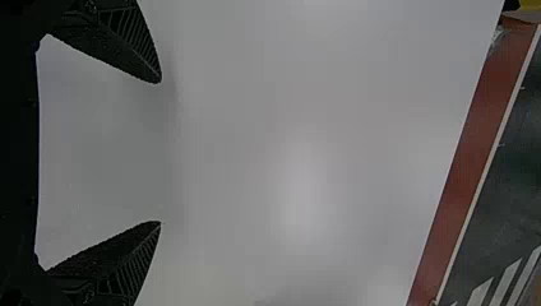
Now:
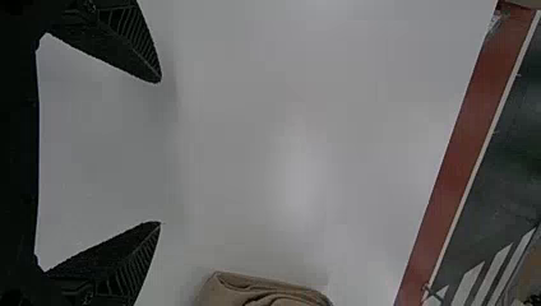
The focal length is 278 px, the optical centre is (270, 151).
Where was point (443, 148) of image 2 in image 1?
[449, 160]
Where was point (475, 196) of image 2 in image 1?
[481, 209]
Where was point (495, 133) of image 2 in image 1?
[501, 145]
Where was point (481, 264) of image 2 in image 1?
[490, 280]
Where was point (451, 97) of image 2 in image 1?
[456, 109]
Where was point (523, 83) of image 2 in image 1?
[527, 95]
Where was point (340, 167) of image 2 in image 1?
[344, 179]
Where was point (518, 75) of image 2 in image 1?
[522, 88]
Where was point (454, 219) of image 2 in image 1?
[461, 233]
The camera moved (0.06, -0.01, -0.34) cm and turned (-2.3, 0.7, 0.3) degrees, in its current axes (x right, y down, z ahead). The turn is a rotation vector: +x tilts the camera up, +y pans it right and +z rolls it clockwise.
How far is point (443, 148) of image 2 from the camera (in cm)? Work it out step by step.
Match in image 1: (449, 160)
Lens distortion: small
Corrected for the turn = (449, 160) rotated by (2.3, -0.7, -0.3) degrees = (444, 148)
Parallax in x = 444 - 443 = 1 px, too small to triangulate
Estimated depth: about 47.1 cm
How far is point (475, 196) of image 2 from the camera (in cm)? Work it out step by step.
Match in image 1: (481, 209)
Lens distortion: small
Corrected for the turn = (481, 209) rotated by (2.3, -0.7, -0.3) degrees = (474, 196)
Parallax in x = 474 - 475 = -1 px, too small to triangulate
Estimated depth: about 281.9 cm
